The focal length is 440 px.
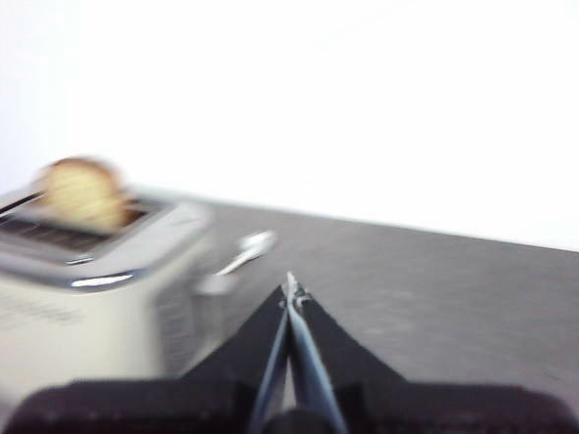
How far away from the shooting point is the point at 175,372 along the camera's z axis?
0.416 m

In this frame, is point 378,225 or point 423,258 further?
point 378,225

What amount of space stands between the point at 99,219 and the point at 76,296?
117mm

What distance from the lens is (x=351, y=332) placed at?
53.7 centimetres

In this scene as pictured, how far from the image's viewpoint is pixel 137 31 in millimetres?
812

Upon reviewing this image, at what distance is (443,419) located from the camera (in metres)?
0.053

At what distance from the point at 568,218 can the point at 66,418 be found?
769 mm

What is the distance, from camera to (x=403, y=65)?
0.676m

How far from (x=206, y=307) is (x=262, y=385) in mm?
375

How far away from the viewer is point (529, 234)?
27.80 inches

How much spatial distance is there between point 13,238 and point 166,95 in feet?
1.674

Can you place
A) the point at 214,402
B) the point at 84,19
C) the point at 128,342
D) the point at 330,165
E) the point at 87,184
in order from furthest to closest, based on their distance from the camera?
the point at 84,19 > the point at 330,165 > the point at 87,184 > the point at 128,342 > the point at 214,402

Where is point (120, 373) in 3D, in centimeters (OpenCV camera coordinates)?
(-14.0, 13.1, 37.1)

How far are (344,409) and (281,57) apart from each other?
0.735 metres

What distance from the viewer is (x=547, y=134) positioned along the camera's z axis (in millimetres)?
642

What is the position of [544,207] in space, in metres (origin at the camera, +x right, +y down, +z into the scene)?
(0.392, -0.014, 0.682)

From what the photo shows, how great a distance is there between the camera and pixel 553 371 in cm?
47.0

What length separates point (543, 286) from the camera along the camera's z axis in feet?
1.989

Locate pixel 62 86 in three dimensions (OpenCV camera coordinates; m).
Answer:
(-0.476, -0.274, 0.926)

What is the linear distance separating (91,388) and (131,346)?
1.105 ft

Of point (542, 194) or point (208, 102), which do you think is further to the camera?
point (208, 102)

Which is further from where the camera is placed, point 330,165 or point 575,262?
point 330,165

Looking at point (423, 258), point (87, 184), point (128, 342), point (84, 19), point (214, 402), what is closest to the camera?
point (214, 402)
